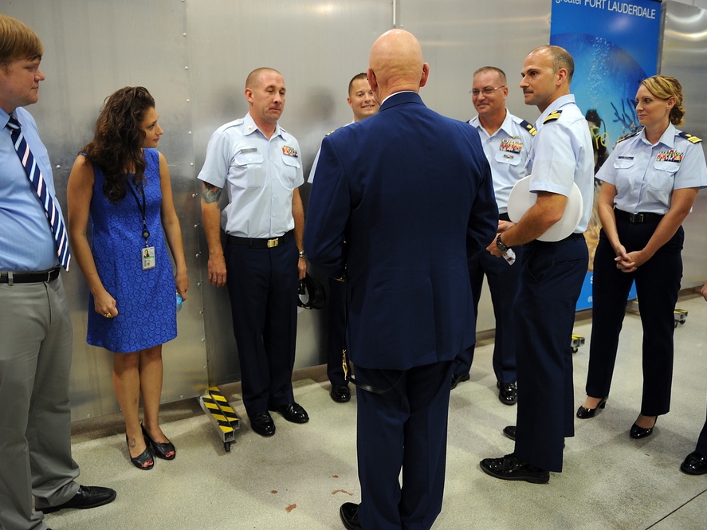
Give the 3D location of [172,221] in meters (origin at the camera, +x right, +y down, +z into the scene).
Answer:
(-0.93, -0.22, 2.84)

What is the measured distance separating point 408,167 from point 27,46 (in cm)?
137

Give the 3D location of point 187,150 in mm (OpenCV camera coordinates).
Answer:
(-984, -681, 3277)

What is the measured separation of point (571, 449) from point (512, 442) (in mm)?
299

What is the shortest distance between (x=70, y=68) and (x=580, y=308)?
4673 millimetres

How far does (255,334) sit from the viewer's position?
318 centimetres

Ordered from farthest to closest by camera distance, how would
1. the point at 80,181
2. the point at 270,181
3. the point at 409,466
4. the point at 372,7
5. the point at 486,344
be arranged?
1. the point at 486,344
2. the point at 372,7
3. the point at 270,181
4. the point at 80,181
5. the point at 409,466

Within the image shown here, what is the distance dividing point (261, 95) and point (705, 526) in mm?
2952

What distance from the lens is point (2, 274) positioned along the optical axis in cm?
191

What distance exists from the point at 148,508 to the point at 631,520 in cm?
211

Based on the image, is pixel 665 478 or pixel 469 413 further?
pixel 469 413

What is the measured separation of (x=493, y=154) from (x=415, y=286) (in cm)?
222

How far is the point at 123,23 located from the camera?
9.79ft

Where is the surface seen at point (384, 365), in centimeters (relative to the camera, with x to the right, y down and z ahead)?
(10, 33, 184)

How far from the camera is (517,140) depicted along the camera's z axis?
3.71 m

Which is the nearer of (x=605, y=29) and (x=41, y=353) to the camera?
(x=41, y=353)

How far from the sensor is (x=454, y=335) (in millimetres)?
1896

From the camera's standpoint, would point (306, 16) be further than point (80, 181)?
Yes

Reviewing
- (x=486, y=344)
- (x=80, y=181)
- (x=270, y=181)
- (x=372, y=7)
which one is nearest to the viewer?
(x=80, y=181)

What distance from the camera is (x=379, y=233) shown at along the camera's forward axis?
5.83 feet

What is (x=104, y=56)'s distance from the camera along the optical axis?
2.96 meters

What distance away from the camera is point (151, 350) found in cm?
284

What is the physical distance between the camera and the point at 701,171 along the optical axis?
2977 mm
